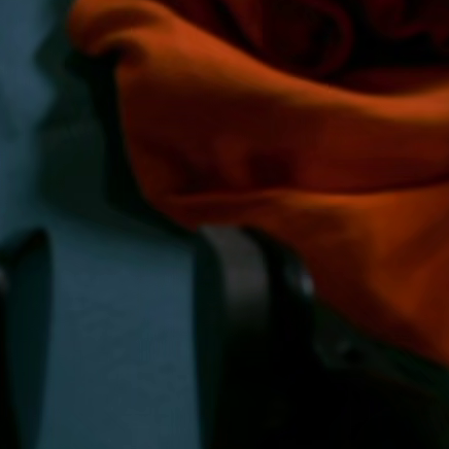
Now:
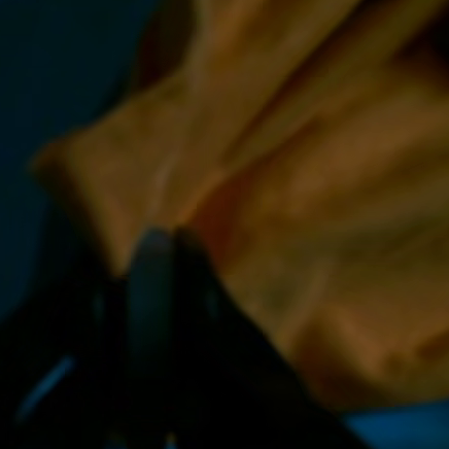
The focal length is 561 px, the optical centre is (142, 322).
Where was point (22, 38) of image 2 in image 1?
out of view
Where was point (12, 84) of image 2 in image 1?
out of view
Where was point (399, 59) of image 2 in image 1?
out of view
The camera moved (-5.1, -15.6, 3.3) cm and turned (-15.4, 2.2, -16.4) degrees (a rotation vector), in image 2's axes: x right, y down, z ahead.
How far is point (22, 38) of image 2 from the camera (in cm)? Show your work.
Same point in image 1: out of view, so can't triangulate
Depth by eye ≈ 14.6 cm
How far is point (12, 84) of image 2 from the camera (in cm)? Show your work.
Same point in image 1: out of view, so can't triangulate
Depth by eye ≈ 14.7 cm
